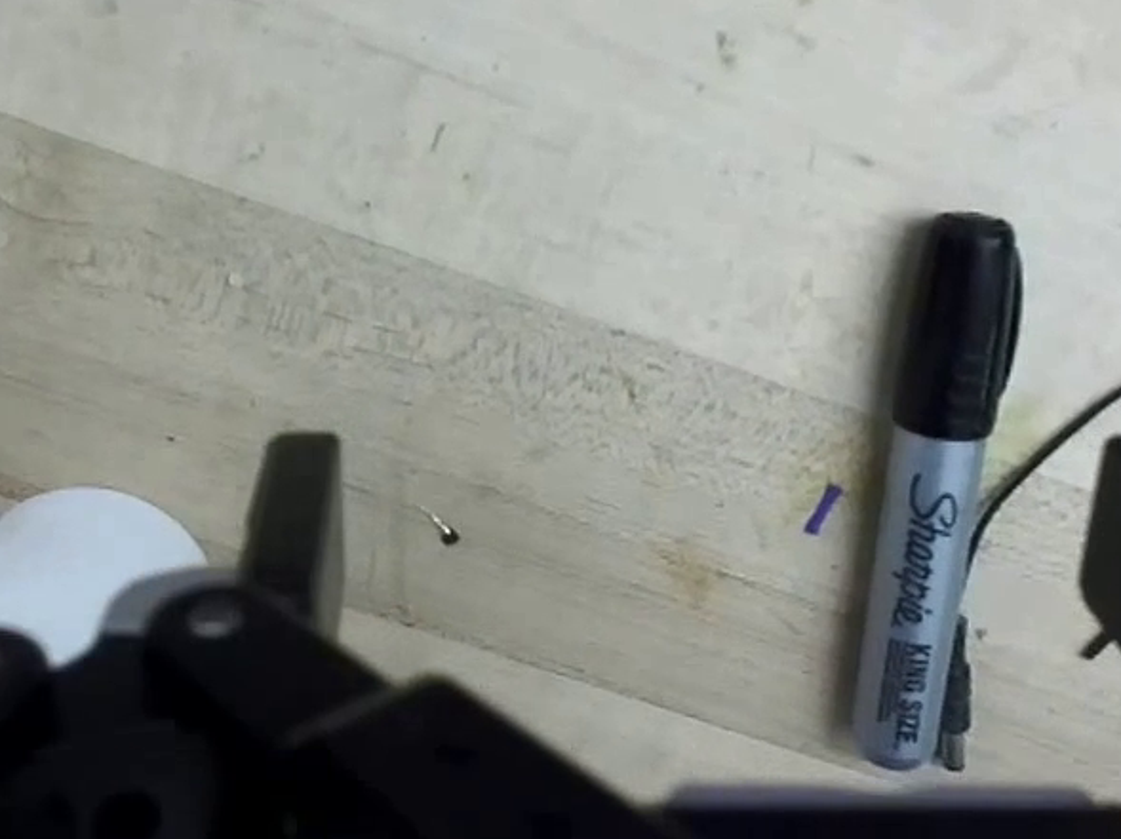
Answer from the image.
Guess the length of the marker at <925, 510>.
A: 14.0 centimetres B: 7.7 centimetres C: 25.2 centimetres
A
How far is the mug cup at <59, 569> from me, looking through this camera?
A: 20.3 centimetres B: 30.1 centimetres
B
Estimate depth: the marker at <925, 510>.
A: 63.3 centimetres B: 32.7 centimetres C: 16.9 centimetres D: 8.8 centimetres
B
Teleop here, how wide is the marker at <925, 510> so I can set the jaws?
2.1 centimetres
